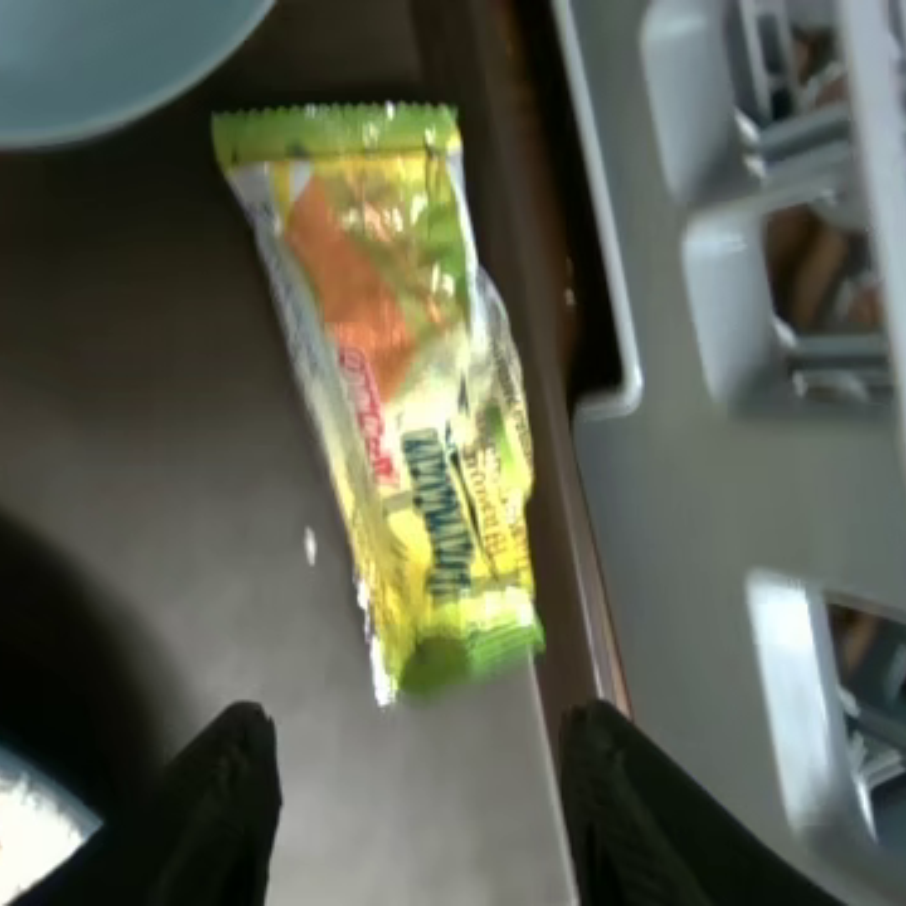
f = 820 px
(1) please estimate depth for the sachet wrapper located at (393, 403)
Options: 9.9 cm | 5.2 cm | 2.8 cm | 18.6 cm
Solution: 18.6 cm
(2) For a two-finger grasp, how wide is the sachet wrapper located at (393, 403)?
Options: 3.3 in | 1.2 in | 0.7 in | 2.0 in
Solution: 2.0 in
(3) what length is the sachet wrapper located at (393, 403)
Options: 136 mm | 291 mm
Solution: 136 mm
